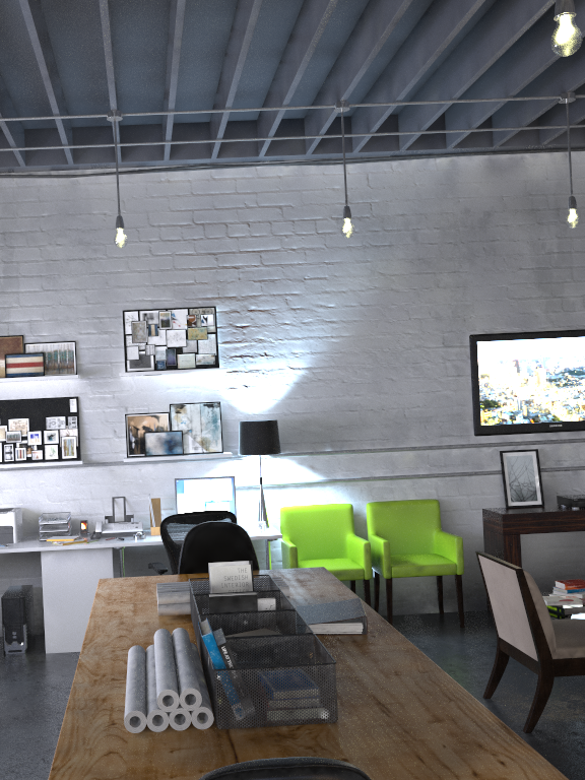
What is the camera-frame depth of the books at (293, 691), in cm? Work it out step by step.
Edge pixels: (262, 687), (319, 687)
Physical span across the line of sight: about 15.3 cm
Span in pixels = 319 - 262 = 57 px
Focal length: about 900 px
Distance from the camera = focal length * physical span / span in pixels = 900 * 15.3 / 57 = 241.6 cm
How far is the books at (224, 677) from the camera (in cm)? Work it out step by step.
Edge pixels: (201, 620), (244, 718)
Physical span across the line of sight: about 28.4 cm
Span in pixels = sqrt((244 - 201)^2 + (718 - 620)^2) = 107 px
Distance from the camera = focal length * physical span / span in pixels = 900 * 28.4 / 107 = 238.9 cm
